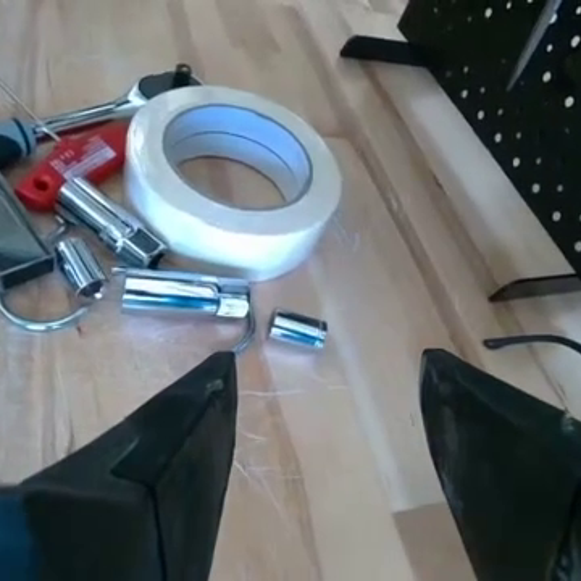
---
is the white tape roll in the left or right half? left
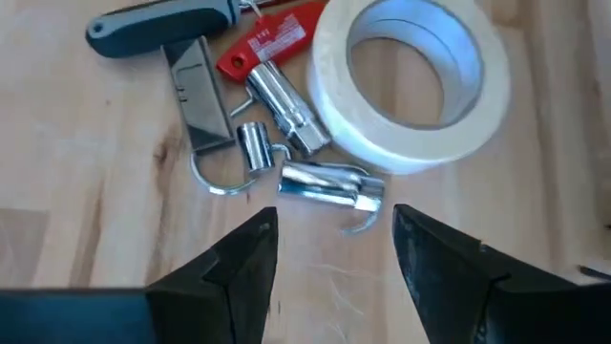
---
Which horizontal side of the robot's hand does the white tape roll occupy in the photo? right
